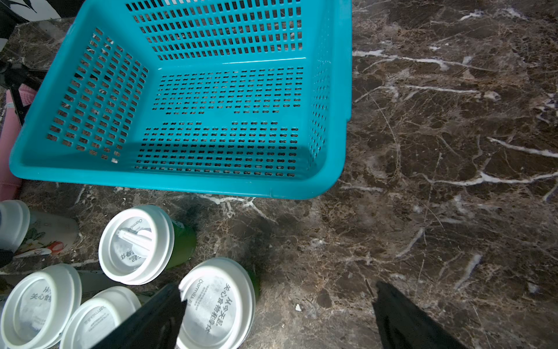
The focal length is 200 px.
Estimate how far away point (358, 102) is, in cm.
27.2
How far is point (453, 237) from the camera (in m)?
0.21
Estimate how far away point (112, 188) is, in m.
0.31
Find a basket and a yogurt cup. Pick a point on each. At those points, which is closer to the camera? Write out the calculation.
Basket: at (196, 96), depth ≈ 32.5 cm
Yogurt cup: at (146, 242), depth ≈ 19.5 cm
Depths: 19.5 < 32.5
Answer: yogurt cup
